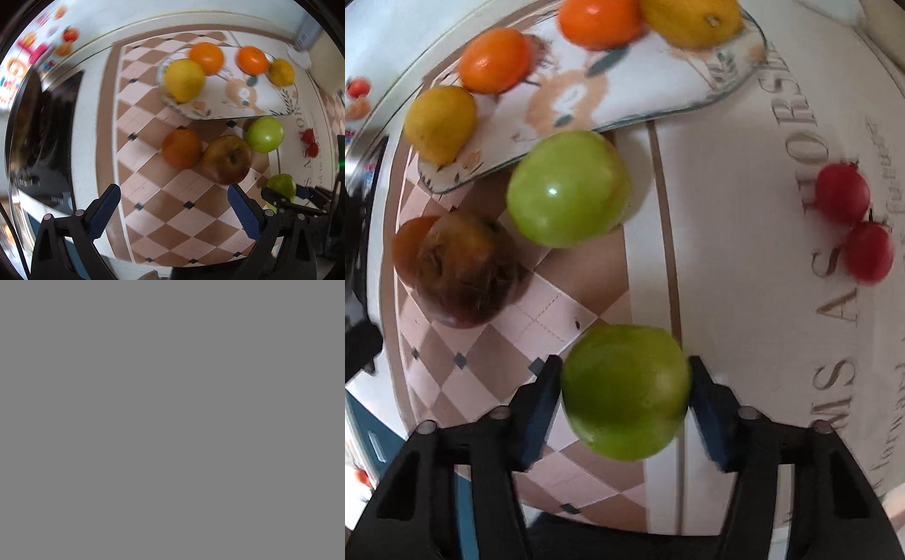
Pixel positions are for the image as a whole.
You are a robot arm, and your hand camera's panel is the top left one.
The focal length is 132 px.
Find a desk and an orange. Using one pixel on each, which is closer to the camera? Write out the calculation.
Desk: at (90, 103), depth ≈ 25.0 cm
Orange: at (182, 148), depth ≈ 15.5 cm
Depths: 15.5 < 25.0
Closer: orange
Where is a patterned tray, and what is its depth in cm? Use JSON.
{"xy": [247, 107], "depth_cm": 18.7}
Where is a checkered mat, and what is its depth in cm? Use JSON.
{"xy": [150, 189], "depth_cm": 20.3}
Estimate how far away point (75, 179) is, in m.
0.230
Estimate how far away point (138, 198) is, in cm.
20.4
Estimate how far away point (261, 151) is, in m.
0.157
